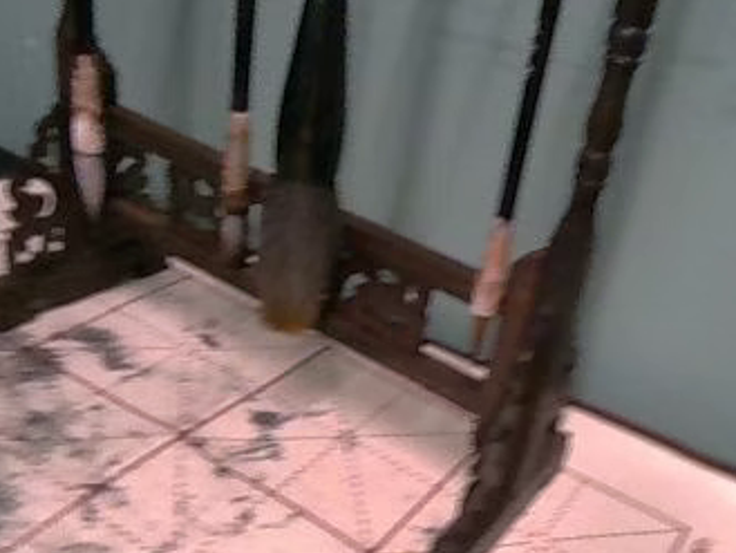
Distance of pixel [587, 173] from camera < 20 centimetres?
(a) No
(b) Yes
(a) No
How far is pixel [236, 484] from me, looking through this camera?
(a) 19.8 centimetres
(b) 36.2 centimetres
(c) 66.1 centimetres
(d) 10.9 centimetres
(b) 36.2 centimetres
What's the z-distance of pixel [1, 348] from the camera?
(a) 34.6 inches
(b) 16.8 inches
(b) 16.8 inches
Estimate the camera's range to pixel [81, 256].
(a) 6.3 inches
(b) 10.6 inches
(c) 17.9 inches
(c) 17.9 inches
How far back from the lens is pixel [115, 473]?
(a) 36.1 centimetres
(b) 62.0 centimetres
(a) 36.1 centimetres
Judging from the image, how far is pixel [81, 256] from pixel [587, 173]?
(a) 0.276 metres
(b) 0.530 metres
(a) 0.276 metres
